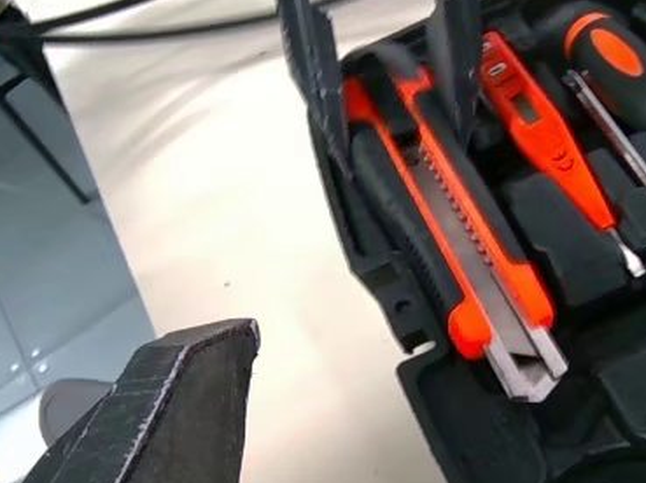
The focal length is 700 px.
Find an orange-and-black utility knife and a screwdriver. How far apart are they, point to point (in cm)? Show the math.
Orange-and-black utility knife: pixel (431, 202), depth ≈ 21.3 cm
Screwdriver: pixel (631, 76), depth ≈ 23.1 cm
Offset across the image ≈ 8.1 cm
Depth offset = 23.1 - 21.3 = 1.8 cm
Straight-line distance = sqrt(offset across the image^2 + depth offset^2) = sqrt(8.1^2 + 1.8^2) = 8.3 cm
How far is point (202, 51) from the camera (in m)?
0.328
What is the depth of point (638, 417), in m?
0.177
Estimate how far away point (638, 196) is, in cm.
20.8
